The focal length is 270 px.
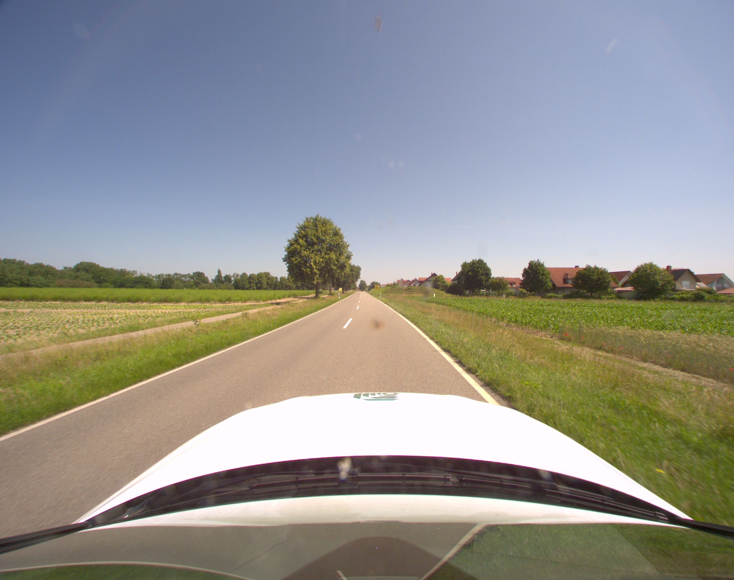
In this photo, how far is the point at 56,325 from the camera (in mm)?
19356

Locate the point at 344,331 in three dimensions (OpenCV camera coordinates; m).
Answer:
(-1.06, 1.61, 10.45)

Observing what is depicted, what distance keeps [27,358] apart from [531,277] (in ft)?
266

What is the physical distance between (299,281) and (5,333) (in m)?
24.0

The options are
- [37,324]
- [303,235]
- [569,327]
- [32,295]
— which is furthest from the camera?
[32,295]

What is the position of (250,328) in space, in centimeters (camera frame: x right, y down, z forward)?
(-449, 146, 1012)

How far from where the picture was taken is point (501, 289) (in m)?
74.5

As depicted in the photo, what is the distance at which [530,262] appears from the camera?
72172 millimetres

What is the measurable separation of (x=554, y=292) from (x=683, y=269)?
32.6 meters

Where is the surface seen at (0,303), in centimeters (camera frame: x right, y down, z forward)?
(-5062, 200, 3741)

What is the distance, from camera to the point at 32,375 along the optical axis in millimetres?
4963

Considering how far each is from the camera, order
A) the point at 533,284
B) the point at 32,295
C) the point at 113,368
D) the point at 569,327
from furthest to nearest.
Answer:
the point at 533,284 > the point at 32,295 > the point at 569,327 > the point at 113,368

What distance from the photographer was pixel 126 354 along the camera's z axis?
262 inches

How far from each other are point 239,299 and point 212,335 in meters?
38.3

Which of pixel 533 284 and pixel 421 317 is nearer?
pixel 421 317

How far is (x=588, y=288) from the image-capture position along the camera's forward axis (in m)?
66.7

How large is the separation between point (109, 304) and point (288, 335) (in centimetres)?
4588

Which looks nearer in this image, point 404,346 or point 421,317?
point 404,346

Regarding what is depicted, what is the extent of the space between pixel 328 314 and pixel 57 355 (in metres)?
13.3

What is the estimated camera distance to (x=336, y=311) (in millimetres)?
20812

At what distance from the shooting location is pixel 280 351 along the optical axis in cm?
707

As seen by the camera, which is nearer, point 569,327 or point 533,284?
point 569,327

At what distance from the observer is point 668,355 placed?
8.23 meters
